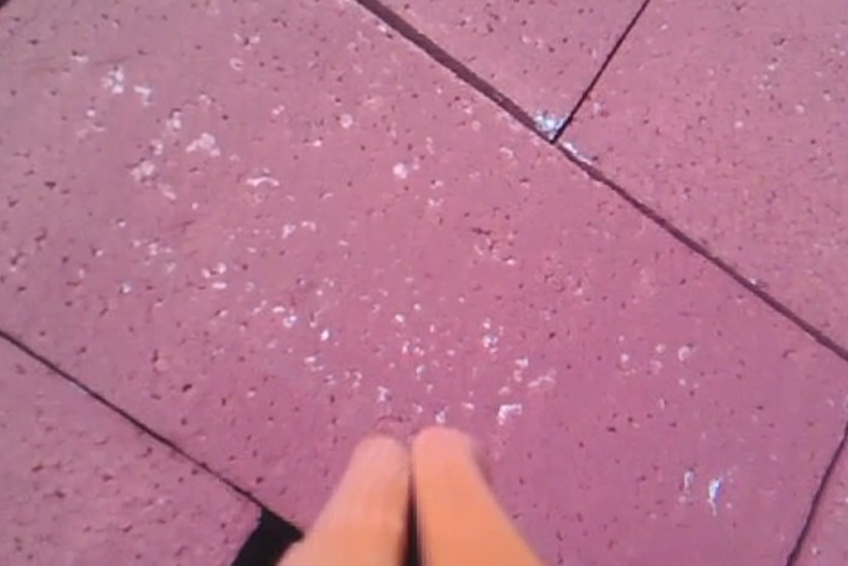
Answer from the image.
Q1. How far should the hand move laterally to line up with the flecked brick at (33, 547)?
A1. 8 cm left

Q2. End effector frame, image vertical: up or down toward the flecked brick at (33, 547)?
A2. down

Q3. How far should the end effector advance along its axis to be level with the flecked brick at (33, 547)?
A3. 5 cm

